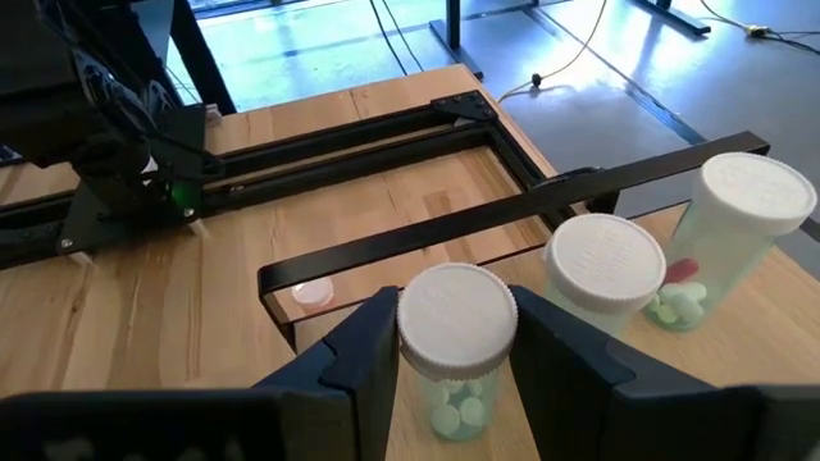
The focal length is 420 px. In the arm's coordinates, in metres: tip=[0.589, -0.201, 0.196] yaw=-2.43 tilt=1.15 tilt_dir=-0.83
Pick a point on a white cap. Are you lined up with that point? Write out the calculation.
White cap: pixel (456, 305)
Going straight down, the gripper lands at: (458, 301)
Offset right in the image: about -0.002 m
Offset up in the image: about -0.010 m
Image right, in the arm's axes = (cos(yaw), sin(yaw)) = (cos(-2.43), sin(-2.43)) = (-0.757, -0.653)
Image up, in the arm's axes = (-sin(yaw), cos(yaw)) = (0.653, -0.757)
Move = offset right * image right + offset up * image up = -0.002 * (-0.757, -0.653) + (-0.010) * (0.653, -0.757) = (-0.005, 0.009) m
Target = tip + move = (0.589, -0.201) + (-0.005, 0.009) = (0.584, -0.192) m
Length of the move = sqrt((-0.005)^2 + 0.009^2) = 0.010 m
Lined up (within 0.02 m)? 0.010 < 0.02, so yes
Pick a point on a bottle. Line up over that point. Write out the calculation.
Bottle: pixel (605, 261)
Going straight down, the gripper lands at: (458, 301)
Offset right in the image: about 0.033 m
Offset up in the image: about -0.001 m
Image right, in the arm's axes = (cos(yaw), sin(yaw)) = (cos(-2.43), sin(-2.43)) = (-0.757, -0.653)
Image up, in the arm's axes = (-sin(yaw), cos(yaw)) = (0.653, -0.757)
Move = offset right * image right + offset up * image up = 0.033 * (-0.757, -0.653) + (-0.001) * (0.653, -0.757) = (-0.026, -0.021) m
Target = tip + move = (0.589, -0.201) + (-0.026, -0.021) = (0.563, -0.222) m
Length of the move = sqrt((-0.026)^2 + (-0.021)^2) = 0.033 m
Lined up to begin with (within 0.02 m)? 0.033 >= 0.02, so no
